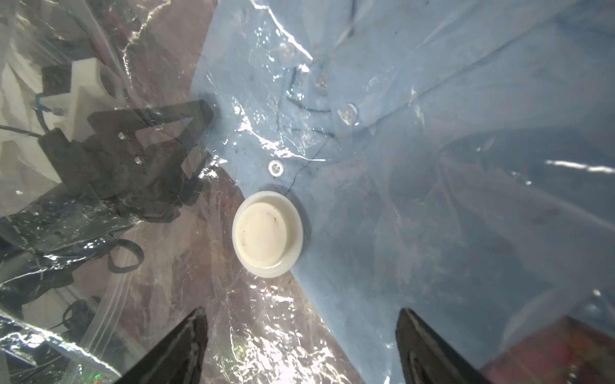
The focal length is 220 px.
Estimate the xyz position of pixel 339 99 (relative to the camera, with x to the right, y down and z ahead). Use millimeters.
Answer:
(27, -62, 153)

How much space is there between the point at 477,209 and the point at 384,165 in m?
0.056

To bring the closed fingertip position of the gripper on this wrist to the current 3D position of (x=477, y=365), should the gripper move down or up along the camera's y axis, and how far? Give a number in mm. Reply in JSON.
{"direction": "down", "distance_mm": 41}

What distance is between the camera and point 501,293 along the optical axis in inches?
4.65

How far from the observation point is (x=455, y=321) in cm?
12.8

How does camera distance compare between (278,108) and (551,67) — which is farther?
(278,108)

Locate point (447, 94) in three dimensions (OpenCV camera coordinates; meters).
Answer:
(0.086, -0.054, 0.127)

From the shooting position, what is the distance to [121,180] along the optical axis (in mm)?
165

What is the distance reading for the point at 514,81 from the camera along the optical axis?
0.114 m

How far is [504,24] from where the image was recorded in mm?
115

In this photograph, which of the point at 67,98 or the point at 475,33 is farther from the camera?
the point at 67,98

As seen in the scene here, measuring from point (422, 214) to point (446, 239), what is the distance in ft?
0.060

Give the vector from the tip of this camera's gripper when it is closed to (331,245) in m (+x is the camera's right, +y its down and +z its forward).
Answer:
(0.022, -0.012, 0.071)

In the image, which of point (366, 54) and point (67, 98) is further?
point (67, 98)

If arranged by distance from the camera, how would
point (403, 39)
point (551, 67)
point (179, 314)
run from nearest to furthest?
point (551, 67) → point (403, 39) → point (179, 314)

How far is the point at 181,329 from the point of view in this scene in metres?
0.078

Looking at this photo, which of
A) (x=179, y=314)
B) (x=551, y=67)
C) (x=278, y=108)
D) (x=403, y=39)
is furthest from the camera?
(x=179, y=314)

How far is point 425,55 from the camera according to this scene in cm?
13.2

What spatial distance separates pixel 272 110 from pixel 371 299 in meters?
0.154

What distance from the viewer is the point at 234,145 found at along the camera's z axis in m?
0.201

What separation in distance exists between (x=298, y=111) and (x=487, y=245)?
14.5cm

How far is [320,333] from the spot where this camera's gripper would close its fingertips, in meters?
0.096

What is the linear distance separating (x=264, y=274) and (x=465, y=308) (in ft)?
0.417

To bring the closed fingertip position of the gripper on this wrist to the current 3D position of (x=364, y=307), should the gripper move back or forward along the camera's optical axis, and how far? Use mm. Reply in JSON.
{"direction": "forward", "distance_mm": 59}

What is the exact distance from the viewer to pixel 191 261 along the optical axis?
255 millimetres

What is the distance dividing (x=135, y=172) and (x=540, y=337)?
273mm

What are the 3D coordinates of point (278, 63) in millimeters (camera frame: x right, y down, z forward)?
(-19, -96, 172)
